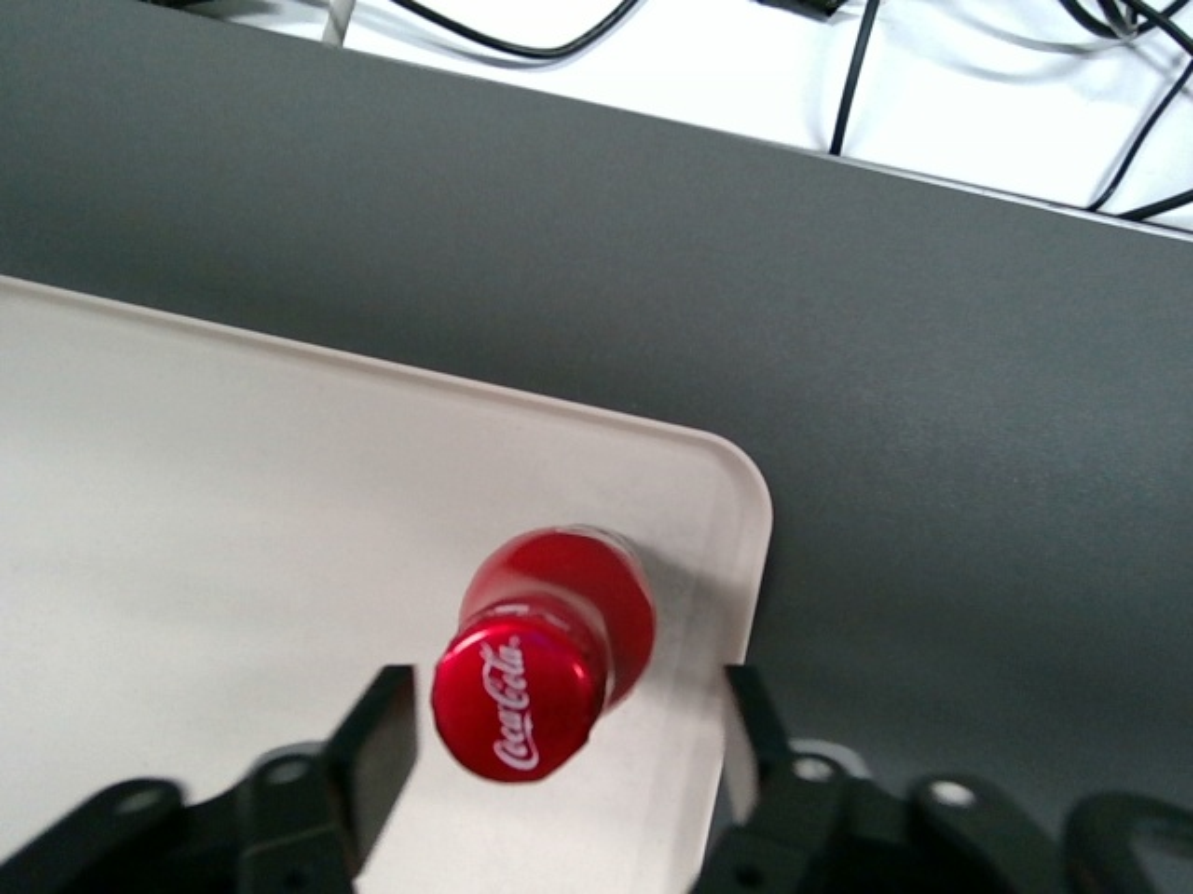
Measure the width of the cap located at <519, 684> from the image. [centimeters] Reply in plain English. Around 3.1 cm, I'd say.
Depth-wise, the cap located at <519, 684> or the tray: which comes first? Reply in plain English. It looks like the cap is nearer.
